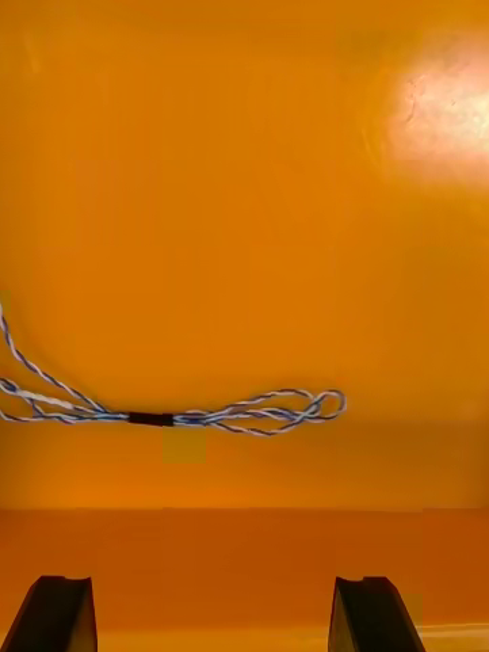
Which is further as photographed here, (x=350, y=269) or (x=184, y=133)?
(x=350, y=269)

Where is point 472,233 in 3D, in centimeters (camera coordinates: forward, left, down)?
(23.1, -9.6, -3.9)

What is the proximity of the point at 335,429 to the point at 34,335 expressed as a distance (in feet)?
0.452

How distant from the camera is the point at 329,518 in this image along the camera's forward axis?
0.843 ft

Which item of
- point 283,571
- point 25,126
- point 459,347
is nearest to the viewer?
point 25,126

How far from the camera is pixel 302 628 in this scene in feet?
0.647

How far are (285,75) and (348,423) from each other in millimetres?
149

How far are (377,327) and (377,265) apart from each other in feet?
0.090

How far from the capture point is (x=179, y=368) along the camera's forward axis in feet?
0.737

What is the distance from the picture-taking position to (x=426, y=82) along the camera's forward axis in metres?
0.209

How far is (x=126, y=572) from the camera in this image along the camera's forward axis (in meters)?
0.210

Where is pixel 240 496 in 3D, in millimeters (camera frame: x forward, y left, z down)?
(249, 2, 80)

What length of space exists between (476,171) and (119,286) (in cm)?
15.2

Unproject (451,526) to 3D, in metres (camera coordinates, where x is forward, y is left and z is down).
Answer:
(0.263, -0.101, 0.098)

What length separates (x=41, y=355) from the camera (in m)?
0.213

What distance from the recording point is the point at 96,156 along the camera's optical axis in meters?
0.195

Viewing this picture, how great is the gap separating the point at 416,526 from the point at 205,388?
12.5 cm

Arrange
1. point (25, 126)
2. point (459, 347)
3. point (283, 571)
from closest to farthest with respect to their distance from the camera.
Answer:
point (25, 126), point (283, 571), point (459, 347)

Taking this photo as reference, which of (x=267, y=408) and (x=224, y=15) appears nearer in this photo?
(x=224, y=15)

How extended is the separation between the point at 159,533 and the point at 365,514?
3.97 inches

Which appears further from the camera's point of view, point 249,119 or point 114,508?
point 114,508

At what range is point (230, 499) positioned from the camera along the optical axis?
0.814ft

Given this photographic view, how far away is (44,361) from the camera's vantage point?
21.3cm
